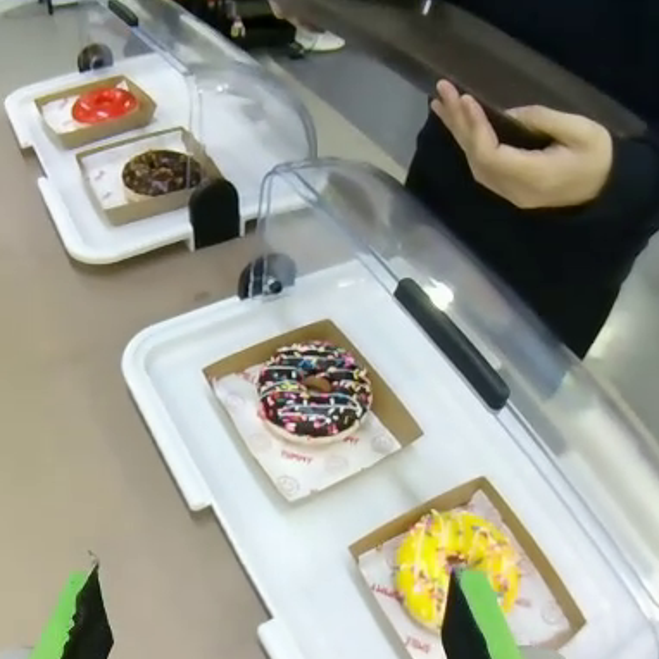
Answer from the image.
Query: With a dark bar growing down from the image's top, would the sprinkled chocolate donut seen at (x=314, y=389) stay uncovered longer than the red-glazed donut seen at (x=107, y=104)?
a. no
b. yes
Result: b
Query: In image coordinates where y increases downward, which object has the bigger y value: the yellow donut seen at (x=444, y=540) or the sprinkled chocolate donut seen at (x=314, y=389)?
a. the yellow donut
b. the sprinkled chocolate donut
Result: a
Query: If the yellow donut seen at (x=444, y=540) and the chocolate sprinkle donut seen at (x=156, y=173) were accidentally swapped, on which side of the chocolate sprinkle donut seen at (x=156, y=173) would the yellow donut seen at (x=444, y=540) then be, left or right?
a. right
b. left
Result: b
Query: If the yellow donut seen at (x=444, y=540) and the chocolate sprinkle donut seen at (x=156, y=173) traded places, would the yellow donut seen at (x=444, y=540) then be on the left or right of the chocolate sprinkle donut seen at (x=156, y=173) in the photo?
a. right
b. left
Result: b
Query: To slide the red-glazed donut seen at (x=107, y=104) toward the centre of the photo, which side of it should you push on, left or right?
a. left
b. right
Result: a
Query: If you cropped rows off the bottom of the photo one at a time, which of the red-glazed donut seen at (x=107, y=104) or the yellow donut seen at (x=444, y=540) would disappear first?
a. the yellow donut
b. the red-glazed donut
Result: a
